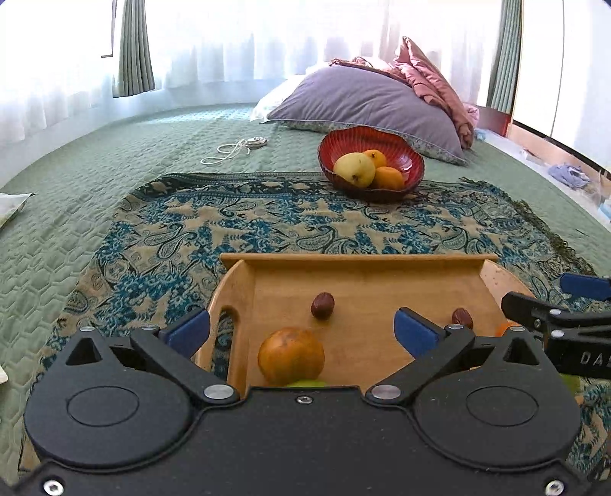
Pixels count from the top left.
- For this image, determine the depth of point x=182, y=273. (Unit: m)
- About 0.313 meters from the camera.
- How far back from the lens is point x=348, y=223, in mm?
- Around 428 millimeters.
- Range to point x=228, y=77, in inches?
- I'd estimate 53.0 inches.
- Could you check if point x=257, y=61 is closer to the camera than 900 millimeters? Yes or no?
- no
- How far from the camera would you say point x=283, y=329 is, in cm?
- I'd say 21.0 centimeters.
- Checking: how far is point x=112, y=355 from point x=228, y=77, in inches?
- The distance is about 64.0 inches.
